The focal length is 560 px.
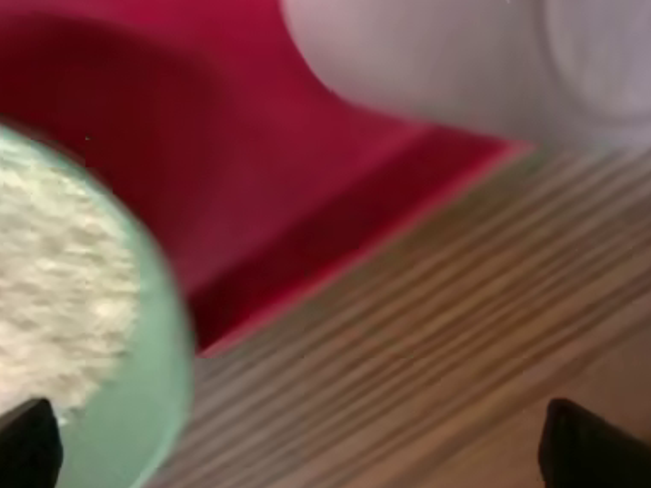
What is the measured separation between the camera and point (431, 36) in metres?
0.10

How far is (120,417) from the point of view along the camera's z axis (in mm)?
154

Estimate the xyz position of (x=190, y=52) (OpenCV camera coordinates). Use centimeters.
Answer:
(-3.7, -5.2, 14.8)

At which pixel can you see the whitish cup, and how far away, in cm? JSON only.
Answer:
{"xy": [563, 24], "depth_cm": 8.3}

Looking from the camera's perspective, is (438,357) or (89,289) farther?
(438,357)

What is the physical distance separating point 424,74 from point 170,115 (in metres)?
0.08

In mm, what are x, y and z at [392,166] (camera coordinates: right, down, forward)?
(21, -25, 179)

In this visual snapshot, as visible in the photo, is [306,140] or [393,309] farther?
[393,309]

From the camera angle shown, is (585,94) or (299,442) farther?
(299,442)

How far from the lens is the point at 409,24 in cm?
10.1

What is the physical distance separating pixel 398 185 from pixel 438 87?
0.244ft

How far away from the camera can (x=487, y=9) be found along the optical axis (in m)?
0.08

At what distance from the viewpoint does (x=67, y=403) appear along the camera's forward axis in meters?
0.16

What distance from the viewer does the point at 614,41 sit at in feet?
0.28

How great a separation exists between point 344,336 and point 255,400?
0.04 m

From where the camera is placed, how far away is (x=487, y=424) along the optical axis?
9.80 inches

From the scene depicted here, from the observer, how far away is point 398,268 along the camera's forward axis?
7.91 inches

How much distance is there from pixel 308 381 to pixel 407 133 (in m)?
0.10
